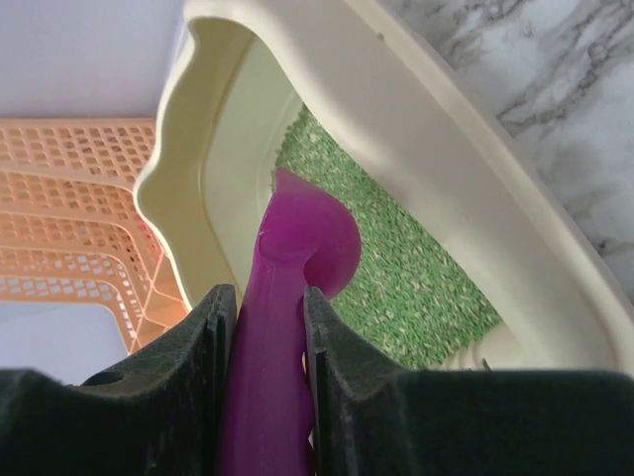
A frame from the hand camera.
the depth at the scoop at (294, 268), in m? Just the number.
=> 0.162
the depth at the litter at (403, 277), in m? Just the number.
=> 0.365
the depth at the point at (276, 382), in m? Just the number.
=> 0.107
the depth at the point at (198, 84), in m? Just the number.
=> 0.331
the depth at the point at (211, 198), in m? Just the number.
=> 0.449
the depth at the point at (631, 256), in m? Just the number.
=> 0.254
